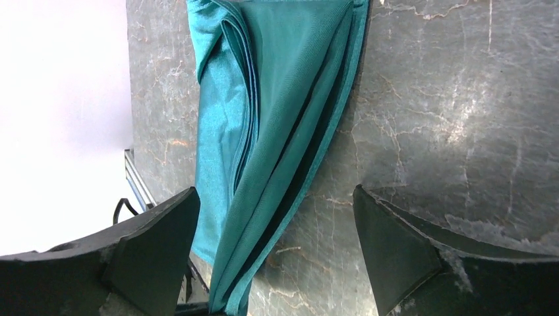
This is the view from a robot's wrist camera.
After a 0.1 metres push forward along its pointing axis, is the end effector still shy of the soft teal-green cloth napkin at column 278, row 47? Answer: no
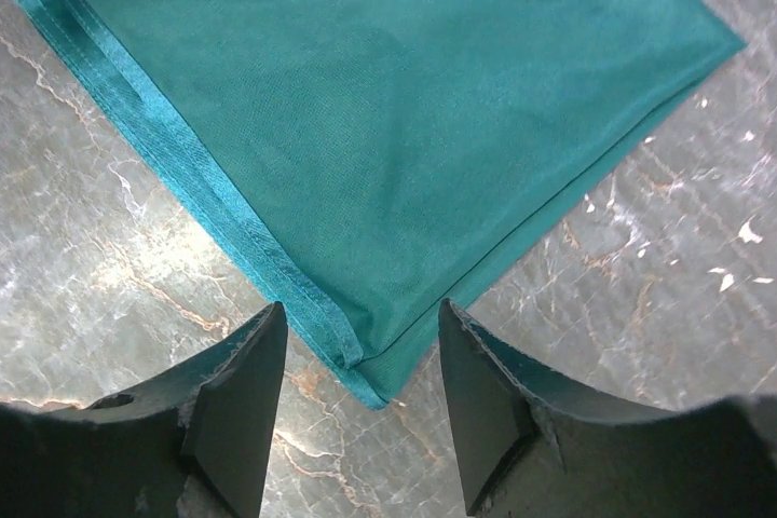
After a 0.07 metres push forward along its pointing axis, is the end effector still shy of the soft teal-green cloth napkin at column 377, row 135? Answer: yes
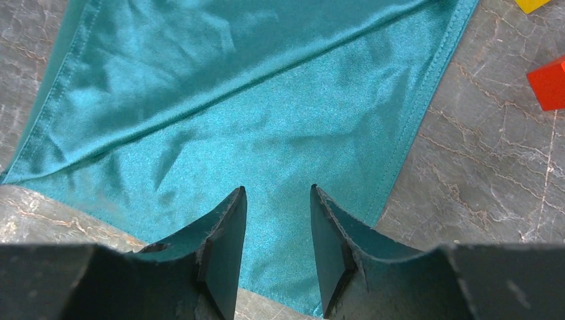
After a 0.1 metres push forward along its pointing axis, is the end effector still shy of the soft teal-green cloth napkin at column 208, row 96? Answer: no
